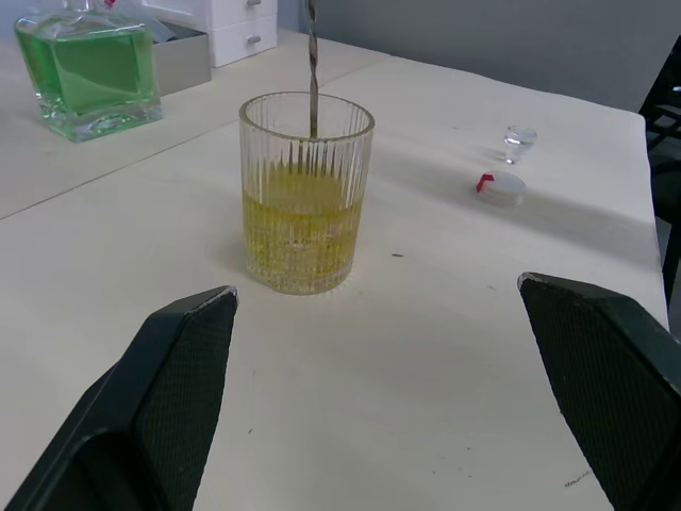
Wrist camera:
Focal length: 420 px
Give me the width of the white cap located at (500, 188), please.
Roughly 40mm.
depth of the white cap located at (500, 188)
Roughly 355mm.
